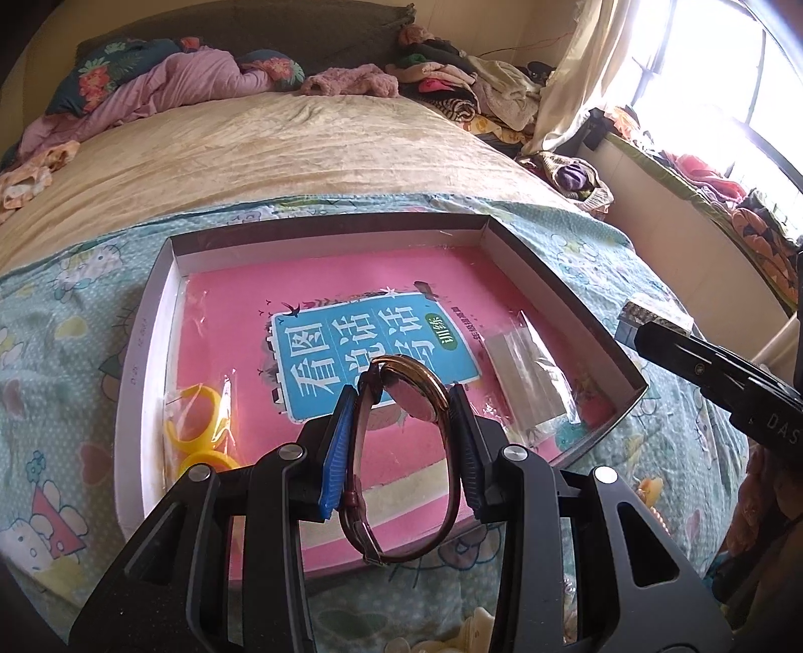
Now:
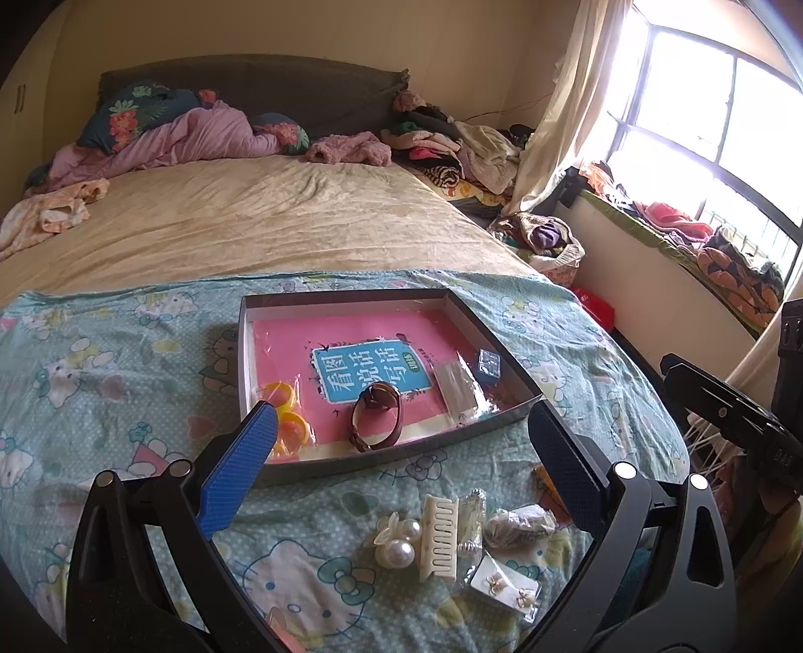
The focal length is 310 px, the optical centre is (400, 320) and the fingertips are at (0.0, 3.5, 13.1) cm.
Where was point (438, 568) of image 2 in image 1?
out of view
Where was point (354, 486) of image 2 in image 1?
[341, 601]
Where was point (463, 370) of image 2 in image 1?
[534, 344]
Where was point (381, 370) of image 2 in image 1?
[390, 349]
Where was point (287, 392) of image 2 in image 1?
[211, 404]
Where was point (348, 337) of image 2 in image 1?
[335, 291]
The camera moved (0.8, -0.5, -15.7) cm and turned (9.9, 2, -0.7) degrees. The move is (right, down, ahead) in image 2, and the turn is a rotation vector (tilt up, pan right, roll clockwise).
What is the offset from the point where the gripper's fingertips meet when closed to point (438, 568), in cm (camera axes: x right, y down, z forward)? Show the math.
In image 1: out of view, so can't triangulate
Depth ≈ 16.6 cm
Right of the camera ≈ 2.7 cm
Down from the camera ≈ 17.5 cm
From the fingertips = (right, down, depth) − fingertips = (2.7, 17.5, 16.6) − (0.0, 3.5, 13.1) = (2.7, 14.0, 3.5) cm
Between the fingers? no
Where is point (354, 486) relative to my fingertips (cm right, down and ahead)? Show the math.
In image 1: (341, 601)
Lens distortion: too large to triangulate
Depth ≈ 22.0 cm
Right of the camera ≈ -3.7 cm
Down from the camera ≈ 13.3 cm
From the fingertips = (right, down, depth) − fingertips = (-3.7, 13.3, 22.0) − (0.0, 3.5, 13.1) = (-3.7, 9.8, 8.9) cm
Between the fingers? no
